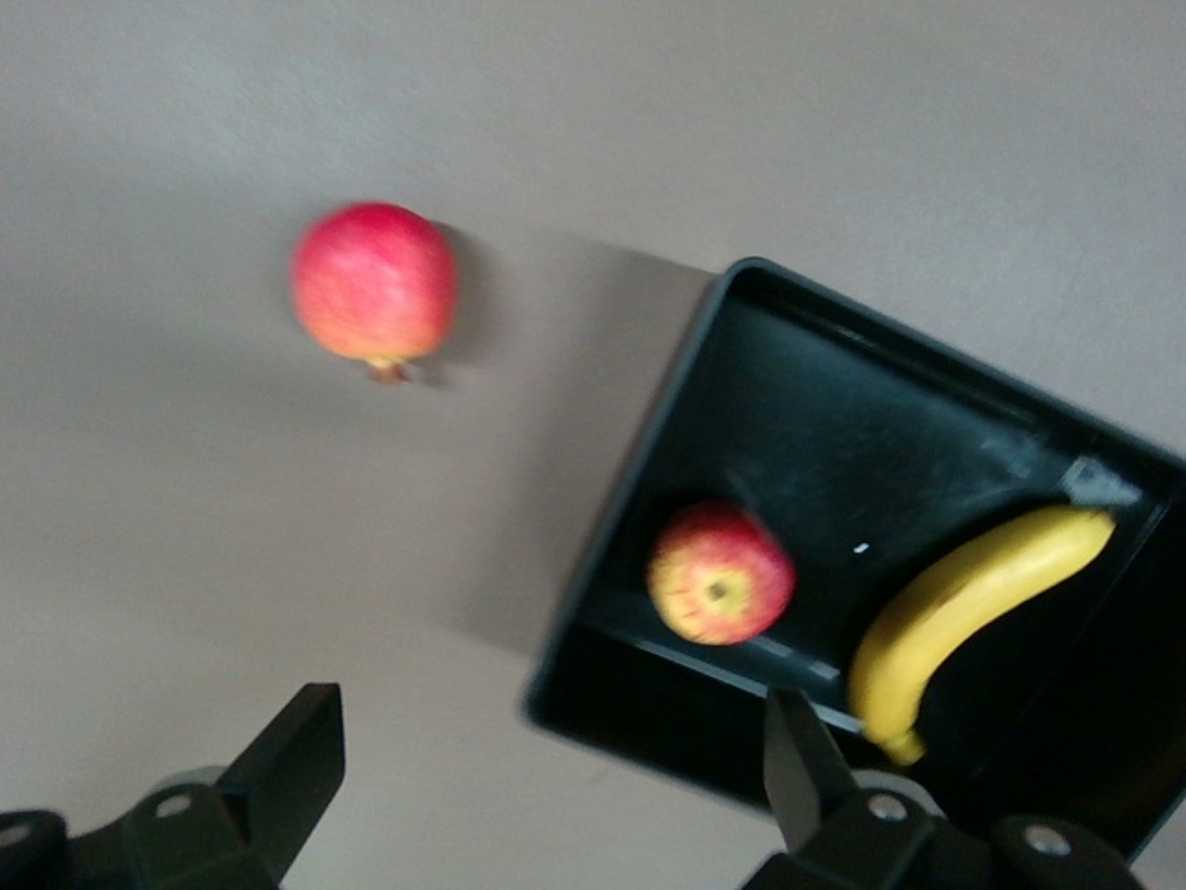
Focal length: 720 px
Query: Looking from the camera, should the label 'the apple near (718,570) is on the left of the banana' be rejected?
A: yes
B: no
Result: B
Query: Moving the banana the least distance sideways to touch a side border, which border, right or left, would it touch?
A: right
B: left
Result: A
